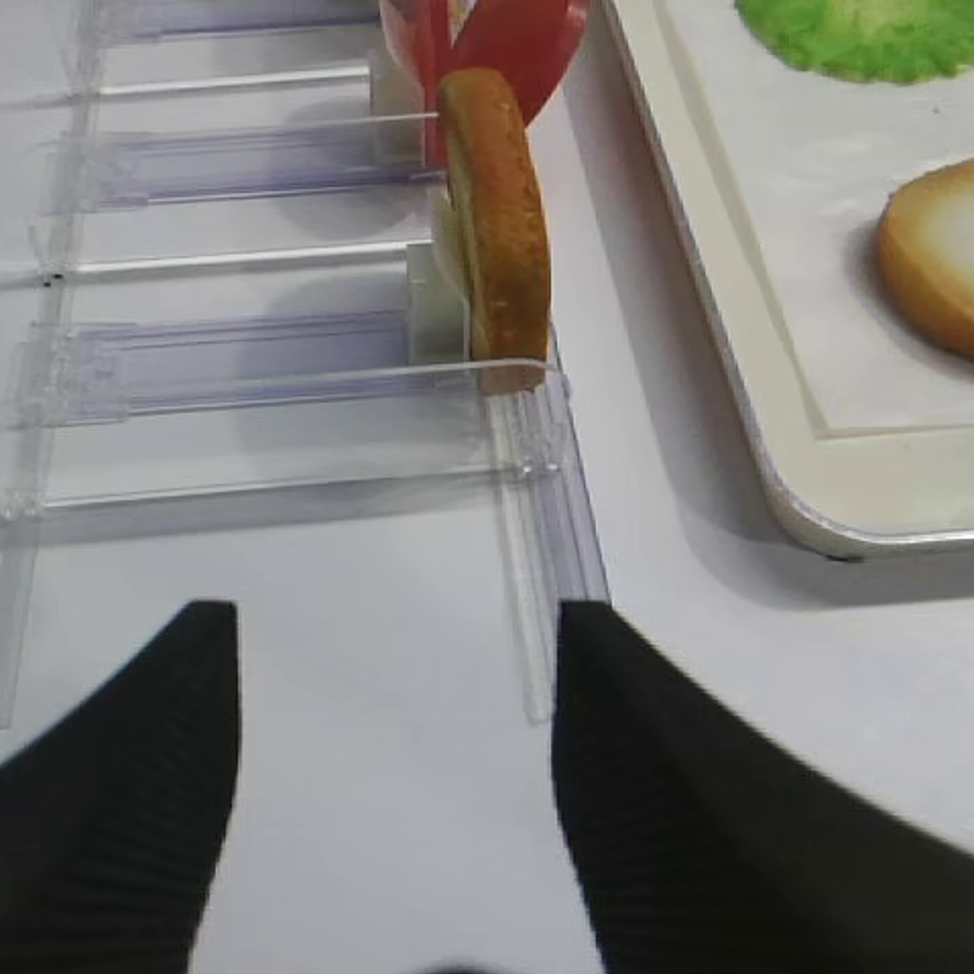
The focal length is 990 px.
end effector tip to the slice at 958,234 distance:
32 centimetres.
